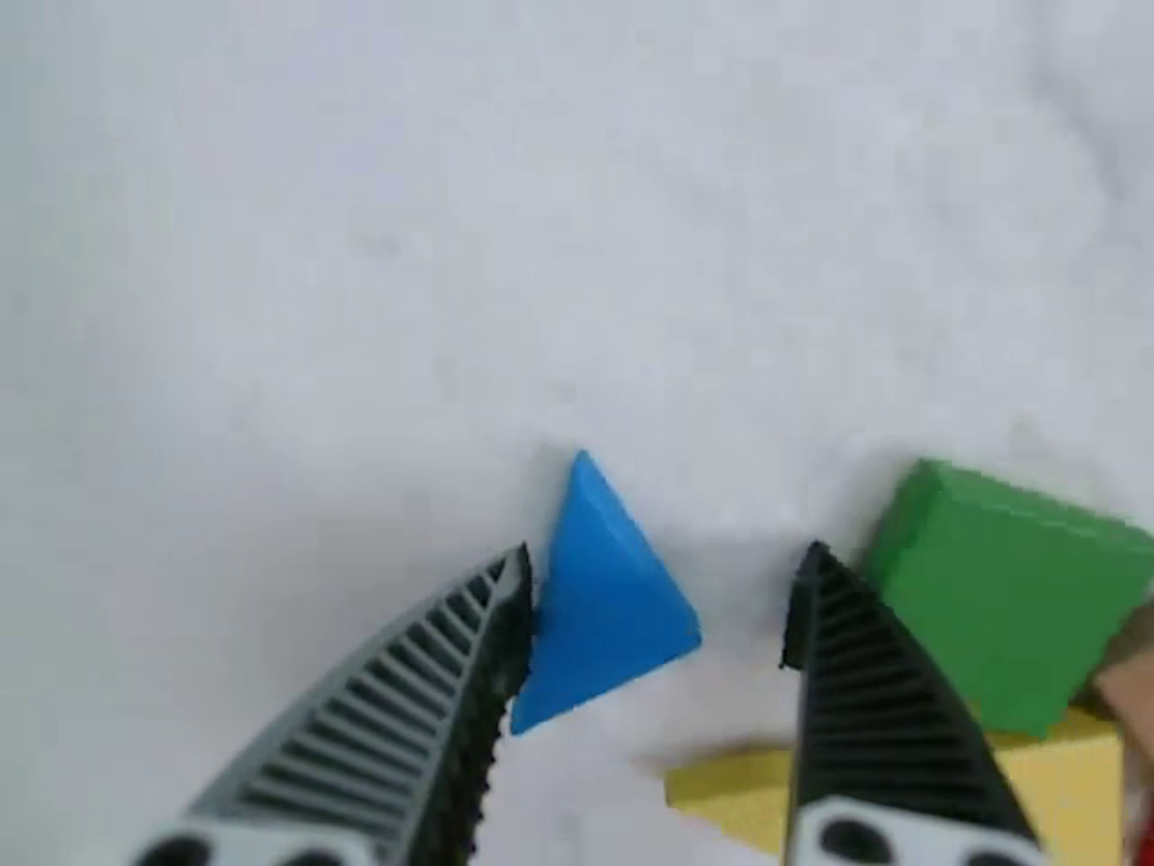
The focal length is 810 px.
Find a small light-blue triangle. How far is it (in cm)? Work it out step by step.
Position in the image: (604, 605)
Edge pixels: (540, 591), (698, 626)
Size in pixels = sqrt((698 - 540)^2 + (626 - 591)^2) = 162 px
Actual size ≈ 2.3 cm
Depth = focal length * actual size / size in pixels = 810 * 2.3 / 162 = 11.5 cm
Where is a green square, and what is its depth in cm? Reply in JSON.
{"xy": [1010, 598], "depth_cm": 10.8}
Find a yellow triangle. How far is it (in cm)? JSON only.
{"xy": [1064, 794], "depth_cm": 11.8}
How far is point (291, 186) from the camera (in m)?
0.10
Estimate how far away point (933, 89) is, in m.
0.10
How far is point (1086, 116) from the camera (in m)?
0.10
